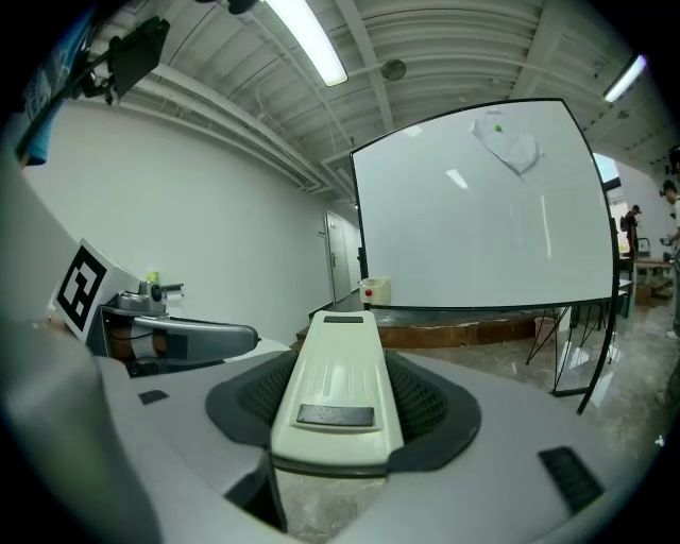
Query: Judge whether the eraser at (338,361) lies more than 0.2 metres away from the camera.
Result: no
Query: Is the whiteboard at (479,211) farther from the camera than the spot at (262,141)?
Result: no
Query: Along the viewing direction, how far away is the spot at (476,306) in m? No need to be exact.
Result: 0.5
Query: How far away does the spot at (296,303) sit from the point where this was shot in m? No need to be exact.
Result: 2.4
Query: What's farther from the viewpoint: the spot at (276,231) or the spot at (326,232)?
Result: spot at (326,232)
